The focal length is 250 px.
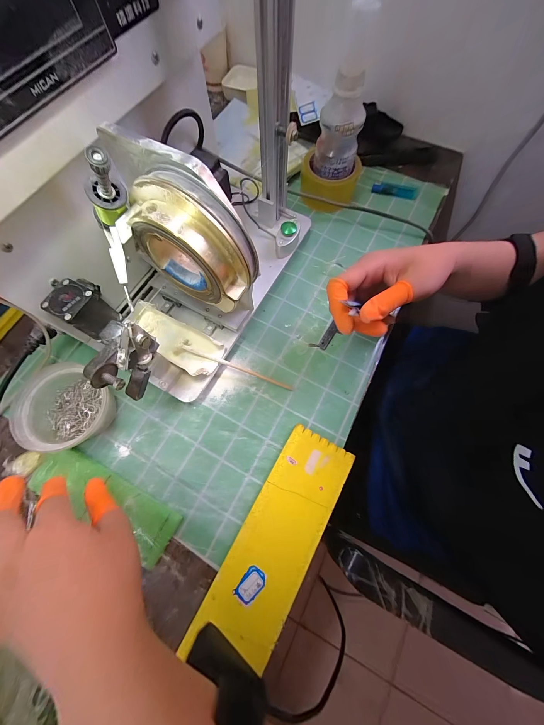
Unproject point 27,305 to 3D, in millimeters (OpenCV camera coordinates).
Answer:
(-247, -58, 250)

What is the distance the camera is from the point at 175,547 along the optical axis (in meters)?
0.279

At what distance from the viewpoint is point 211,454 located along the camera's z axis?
1.018 feet

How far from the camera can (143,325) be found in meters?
0.334

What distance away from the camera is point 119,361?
0.217m

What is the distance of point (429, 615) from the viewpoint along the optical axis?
0.289 metres

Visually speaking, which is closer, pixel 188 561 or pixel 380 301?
pixel 380 301

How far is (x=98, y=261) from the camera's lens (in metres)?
0.301

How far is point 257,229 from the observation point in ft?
1.298

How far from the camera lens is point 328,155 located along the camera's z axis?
37.6 centimetres

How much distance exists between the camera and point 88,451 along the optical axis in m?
0.308

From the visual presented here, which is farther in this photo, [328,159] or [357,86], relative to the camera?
[328,159]

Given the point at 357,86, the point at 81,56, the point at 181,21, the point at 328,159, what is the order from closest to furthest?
the point at 81,56, the point at 181,21, the point at 357,86, the point at 328,159

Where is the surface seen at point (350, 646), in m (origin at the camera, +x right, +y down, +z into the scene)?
(0.245, 0.889, 0.773)

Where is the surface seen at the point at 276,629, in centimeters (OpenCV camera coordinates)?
(0.4, 26.5, 24.6)

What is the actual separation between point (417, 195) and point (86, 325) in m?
0.558

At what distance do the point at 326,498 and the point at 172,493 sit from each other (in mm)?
180

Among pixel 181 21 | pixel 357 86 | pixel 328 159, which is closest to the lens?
pixel 181 21

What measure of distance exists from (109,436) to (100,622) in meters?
0.192

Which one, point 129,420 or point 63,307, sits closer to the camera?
point 63,307

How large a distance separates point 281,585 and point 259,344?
0.279 meters

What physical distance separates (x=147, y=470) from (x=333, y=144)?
512mm

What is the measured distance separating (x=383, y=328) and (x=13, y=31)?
0.326 metres
